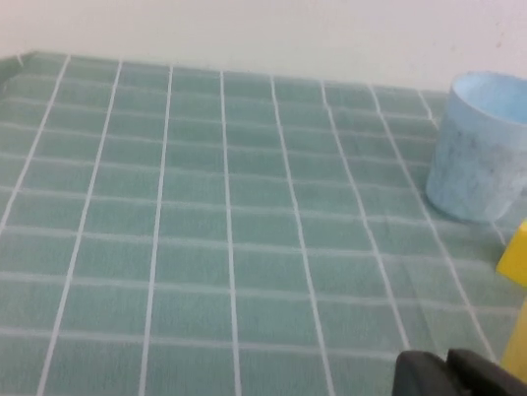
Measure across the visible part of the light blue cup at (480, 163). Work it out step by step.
True size ≈ 10.1 cm
Opposite edges: (469, 220), (498, 73)
Size in the image = √((498 − 469)² + (220 − 73)²) = 150 px
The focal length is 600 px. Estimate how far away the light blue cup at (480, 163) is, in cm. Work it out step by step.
Distance from the camera = focal length × true size ÷ size in the image = 600 × 10.1 ÷ 150 = 40.4 cm
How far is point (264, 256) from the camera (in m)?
0.375
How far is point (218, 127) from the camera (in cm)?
49.3
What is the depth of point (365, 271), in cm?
37.5
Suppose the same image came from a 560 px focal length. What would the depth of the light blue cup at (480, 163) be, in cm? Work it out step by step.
Distance from the camera = focal length × true size ÷ size in the image = 560 × 10.1 ÷ 150 = 37.7 cm
